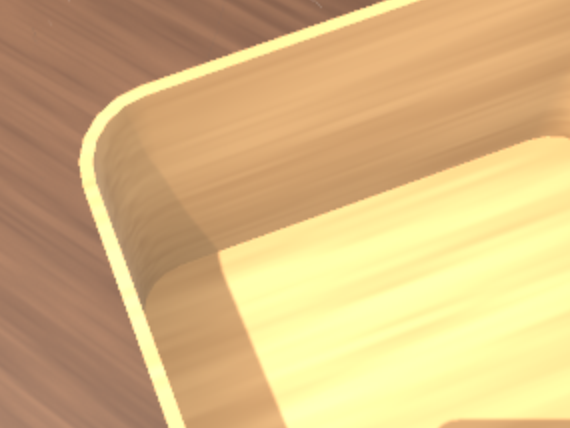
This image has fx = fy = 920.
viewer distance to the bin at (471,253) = 25 centimeters
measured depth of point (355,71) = 20 centimeters
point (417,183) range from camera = 26 centimeters
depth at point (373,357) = 24 centimeters
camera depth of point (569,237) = 25 centimeters
